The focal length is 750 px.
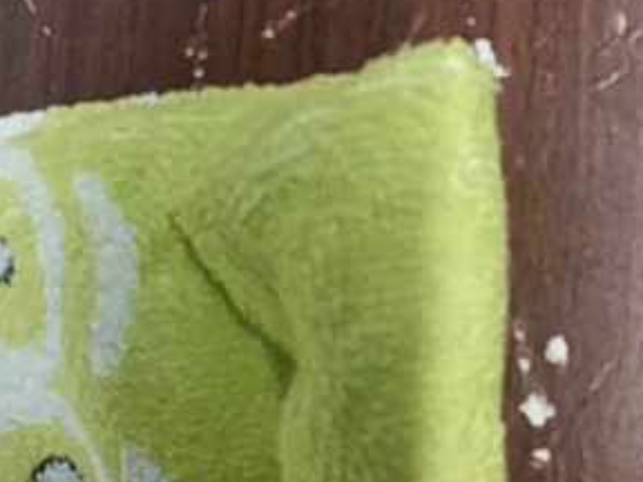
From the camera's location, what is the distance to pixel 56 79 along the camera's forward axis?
0.120 m

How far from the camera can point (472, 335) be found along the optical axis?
69 mm

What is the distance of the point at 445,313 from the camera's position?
0.069 metres

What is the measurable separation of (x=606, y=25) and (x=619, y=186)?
2.2 centimetres

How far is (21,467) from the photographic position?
0.102 m

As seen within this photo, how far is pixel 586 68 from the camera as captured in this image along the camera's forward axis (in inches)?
3.69

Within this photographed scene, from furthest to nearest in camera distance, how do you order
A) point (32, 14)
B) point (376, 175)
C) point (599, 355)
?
point (32, 14), point (599, 355), point (376, 175)

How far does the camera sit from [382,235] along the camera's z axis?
70mm

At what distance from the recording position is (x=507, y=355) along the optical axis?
95 millimetres

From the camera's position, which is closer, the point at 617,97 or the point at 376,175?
the point at 376,175

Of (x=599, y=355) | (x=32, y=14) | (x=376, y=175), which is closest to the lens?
(x=376, y=175)

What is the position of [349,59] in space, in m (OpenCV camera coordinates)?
(0.004, -0.026, 0.104)

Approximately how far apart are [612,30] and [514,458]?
5.9 centimetres

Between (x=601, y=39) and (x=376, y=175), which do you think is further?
(x=601, y=39)

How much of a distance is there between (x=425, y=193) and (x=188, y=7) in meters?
0.062

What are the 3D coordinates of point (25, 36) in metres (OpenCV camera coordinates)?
(-0.052, -0.036, 0.123)

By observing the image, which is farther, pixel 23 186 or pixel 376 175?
pixel 23 186

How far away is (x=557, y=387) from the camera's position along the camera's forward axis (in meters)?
0.093

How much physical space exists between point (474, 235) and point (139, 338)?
0.157 feet

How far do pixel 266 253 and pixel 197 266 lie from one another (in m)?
0.014

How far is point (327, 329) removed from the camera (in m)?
0.073

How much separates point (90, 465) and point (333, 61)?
0.066m

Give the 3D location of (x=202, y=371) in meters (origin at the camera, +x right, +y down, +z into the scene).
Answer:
(-0.015, 0.016, 0.092)
